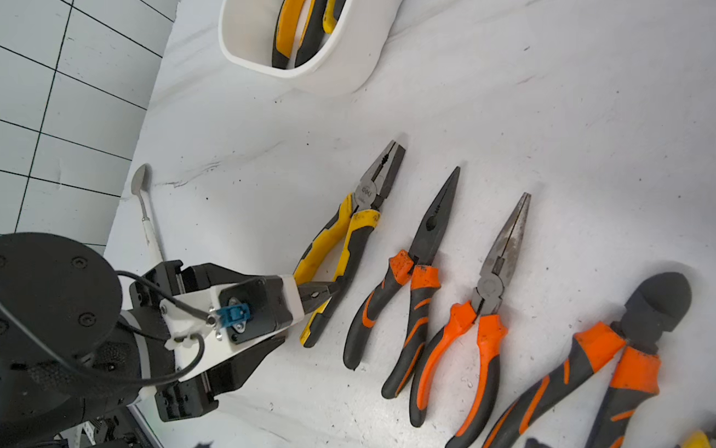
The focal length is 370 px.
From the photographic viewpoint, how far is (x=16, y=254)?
0.136 meters

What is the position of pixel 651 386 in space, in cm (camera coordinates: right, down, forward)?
(14.9, 7.7, 17.6)

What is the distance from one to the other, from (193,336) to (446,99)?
0.772 feet

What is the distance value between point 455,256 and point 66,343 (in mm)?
221

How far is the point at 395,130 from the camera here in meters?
0.312

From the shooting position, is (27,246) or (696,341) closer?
(27,246)

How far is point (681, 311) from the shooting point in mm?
179

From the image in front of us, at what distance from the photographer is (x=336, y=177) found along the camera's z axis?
340 mm

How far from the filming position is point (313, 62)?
285 mm

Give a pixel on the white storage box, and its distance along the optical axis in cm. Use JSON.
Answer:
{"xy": [252, 1], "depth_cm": 38.1}

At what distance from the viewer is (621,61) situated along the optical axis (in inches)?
8.88

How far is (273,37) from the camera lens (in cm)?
39.8

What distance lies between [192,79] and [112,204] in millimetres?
272

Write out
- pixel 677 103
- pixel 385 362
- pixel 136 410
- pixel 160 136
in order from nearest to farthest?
pixel 677 103
pixel 385 362
pixel 136 410
pixel 160 136

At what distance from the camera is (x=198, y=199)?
0.461 m

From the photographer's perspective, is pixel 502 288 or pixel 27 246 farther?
pixel 502 288

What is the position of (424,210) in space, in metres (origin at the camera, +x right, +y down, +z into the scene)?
(0.051, -0.009, 0.284)

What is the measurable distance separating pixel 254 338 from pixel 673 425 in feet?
0.751
